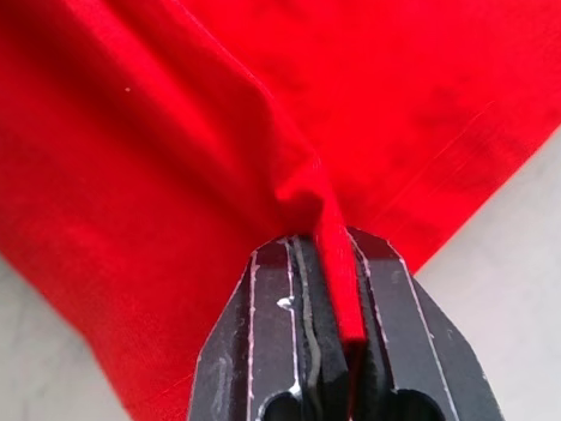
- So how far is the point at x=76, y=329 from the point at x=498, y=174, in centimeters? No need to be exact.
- 11 cm.
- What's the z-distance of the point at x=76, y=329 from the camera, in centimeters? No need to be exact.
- 12 cm.
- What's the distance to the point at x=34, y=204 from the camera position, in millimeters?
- 108 mm.
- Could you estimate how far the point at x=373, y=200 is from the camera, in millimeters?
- 105 mm.
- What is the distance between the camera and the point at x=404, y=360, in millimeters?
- 62 mm.
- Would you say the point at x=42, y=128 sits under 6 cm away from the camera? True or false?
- False.
